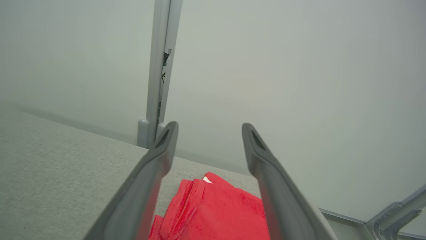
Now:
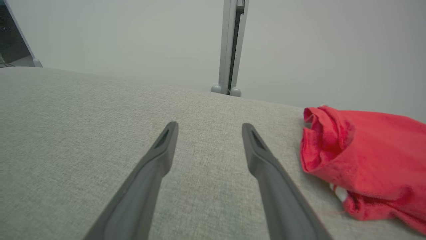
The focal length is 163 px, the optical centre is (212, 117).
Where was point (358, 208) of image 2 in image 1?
out of view
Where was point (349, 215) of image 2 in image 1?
out of view
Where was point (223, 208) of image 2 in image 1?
out of view
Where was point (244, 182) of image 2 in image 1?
out of view
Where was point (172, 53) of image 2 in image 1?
[97, 81]
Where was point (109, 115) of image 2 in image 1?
out of view
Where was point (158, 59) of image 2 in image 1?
[80, 83]
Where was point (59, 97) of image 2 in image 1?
out of view
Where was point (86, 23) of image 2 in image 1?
out of view
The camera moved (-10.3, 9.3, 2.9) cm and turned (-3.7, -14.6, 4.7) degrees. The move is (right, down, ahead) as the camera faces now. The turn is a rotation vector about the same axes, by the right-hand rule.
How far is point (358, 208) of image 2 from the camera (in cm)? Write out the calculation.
Same point in image 1: out of view, so can't triangulate
Depth by eye ≈ 11.7 cm
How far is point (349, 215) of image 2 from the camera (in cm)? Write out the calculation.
Same point in image 1: out of view, so can't triangulate
Depth by eye ≈ 12.3 cm
